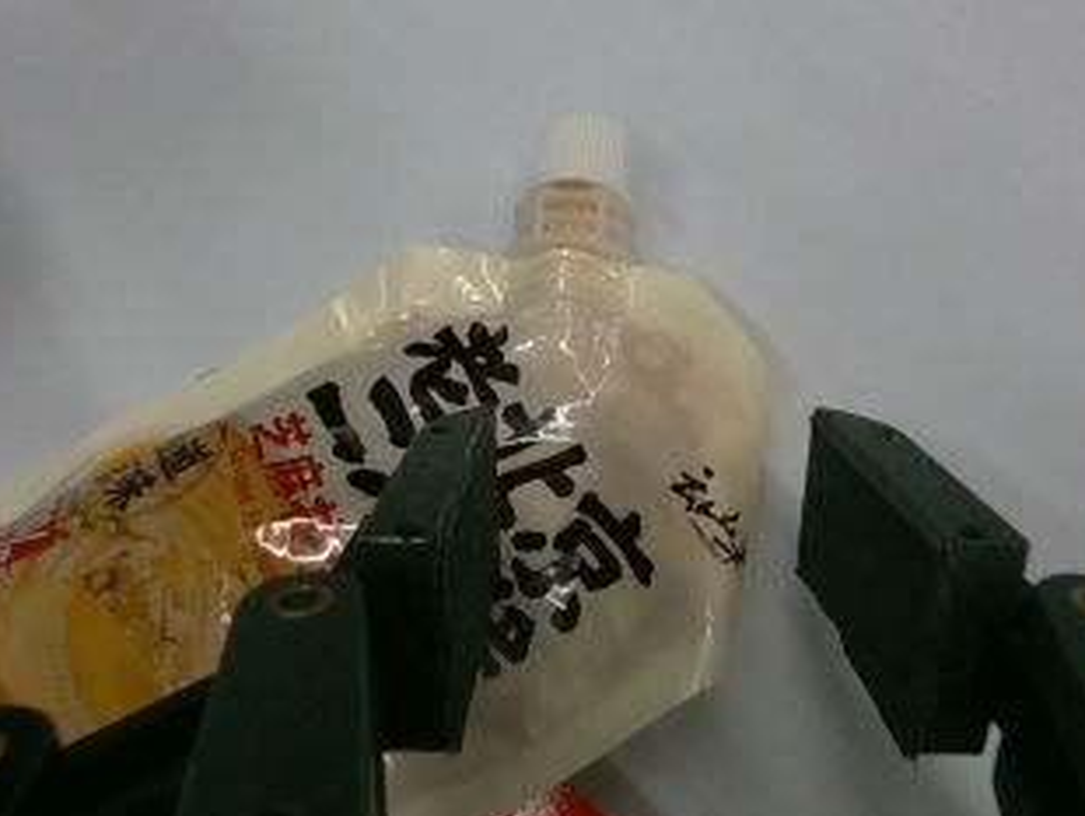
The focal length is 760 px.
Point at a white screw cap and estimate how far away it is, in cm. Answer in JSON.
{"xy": [582, 155], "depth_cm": 13.3}
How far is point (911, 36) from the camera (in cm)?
15.8
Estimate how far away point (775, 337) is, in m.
0.133
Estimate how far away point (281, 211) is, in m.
0.155
